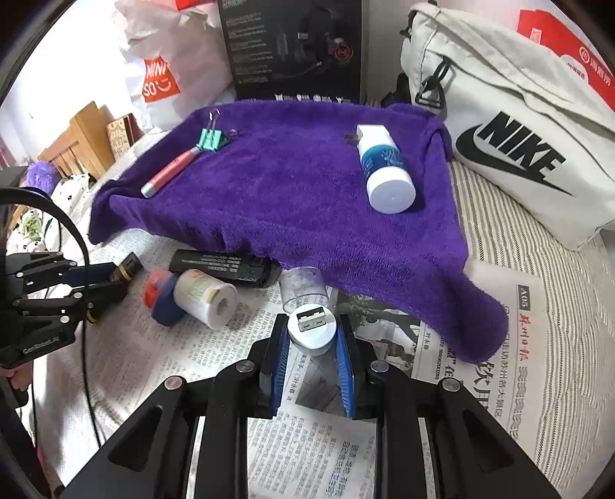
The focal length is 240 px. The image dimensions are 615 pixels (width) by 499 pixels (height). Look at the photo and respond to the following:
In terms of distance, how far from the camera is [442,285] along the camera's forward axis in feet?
0.358

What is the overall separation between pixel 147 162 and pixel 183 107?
0.154 meters

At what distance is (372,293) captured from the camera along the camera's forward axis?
13.7 centimetres

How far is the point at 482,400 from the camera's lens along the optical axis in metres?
0.098

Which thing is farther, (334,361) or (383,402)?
(334,361)

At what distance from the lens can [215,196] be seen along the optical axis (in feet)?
0.665

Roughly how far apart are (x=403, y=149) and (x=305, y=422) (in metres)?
0.261

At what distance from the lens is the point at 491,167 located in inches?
7.23

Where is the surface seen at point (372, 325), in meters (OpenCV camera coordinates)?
(0.037, 0.039, 0.136)

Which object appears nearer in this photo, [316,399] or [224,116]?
[316,399]

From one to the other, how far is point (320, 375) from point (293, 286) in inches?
2.11

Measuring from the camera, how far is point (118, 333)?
0.450ft

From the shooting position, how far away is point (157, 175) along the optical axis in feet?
0.722

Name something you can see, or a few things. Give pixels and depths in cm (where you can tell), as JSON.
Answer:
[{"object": "grey Nike bag", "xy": [519, 134]}, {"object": "clear plastic cap", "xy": [304, 288]}, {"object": "striped bedspread", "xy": [557, 326]}, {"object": "purple towel", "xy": [292, 192], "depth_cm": 19.6}, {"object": "white USB plug", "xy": [312, 330], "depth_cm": 10.3}, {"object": "tape roll", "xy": [204, 299], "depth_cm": 12.3}]

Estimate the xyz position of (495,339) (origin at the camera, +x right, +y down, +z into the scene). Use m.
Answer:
(0.105, 0.045, 0.099)

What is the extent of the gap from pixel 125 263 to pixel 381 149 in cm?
23.8

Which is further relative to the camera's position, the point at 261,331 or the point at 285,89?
the point at 285,89

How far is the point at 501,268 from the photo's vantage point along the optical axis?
14.3cm
